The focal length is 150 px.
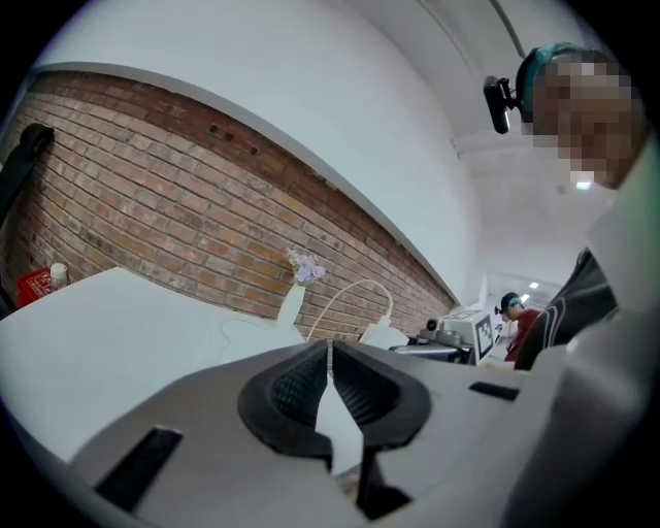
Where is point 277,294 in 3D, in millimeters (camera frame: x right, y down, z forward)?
(-234, 138, 675)

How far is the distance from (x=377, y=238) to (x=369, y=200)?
0.320 m

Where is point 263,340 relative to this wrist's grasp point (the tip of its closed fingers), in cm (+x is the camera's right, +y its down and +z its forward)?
(-24.2, 21.9, 38.4)

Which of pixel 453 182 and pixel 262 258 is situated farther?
pixel 453 182

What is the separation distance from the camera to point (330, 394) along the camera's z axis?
14.28 inches

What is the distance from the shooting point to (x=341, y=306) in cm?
88.2

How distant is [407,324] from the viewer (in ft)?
4.458

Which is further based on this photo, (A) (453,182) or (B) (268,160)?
(A) (453,182)

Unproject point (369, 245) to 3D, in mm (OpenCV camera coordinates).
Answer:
(240, -108, 920)

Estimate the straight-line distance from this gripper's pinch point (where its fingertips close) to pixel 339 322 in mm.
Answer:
839

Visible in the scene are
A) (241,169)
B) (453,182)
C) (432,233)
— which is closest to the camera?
(241,169)

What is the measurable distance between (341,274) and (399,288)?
599 mm

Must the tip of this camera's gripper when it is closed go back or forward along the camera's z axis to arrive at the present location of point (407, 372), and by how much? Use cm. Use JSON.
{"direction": "back", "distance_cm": 5.1}

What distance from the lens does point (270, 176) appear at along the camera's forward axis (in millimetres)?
575

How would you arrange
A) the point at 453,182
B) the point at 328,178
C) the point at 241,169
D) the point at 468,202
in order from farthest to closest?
the point at 468,202 > the point at 453,182 > the point at 328,178 > the point at 241,169

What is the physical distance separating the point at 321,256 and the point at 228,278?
42.6cm

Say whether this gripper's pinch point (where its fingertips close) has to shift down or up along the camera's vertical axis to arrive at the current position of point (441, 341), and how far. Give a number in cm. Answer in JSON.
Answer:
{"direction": "down", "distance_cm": 5.9}

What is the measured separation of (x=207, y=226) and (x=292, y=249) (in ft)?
1.164

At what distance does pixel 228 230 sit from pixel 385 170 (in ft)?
2.550

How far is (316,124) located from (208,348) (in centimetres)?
83.3

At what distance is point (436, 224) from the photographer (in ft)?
3.537

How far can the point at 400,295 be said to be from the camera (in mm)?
1192

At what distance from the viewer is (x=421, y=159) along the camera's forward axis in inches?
34.16

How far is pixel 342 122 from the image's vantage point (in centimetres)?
53.8

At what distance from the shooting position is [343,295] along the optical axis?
876 millimetres

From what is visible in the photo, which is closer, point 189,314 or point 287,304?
point 189,314

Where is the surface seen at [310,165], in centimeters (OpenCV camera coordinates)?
(-8.0, -41.6, 59.2)
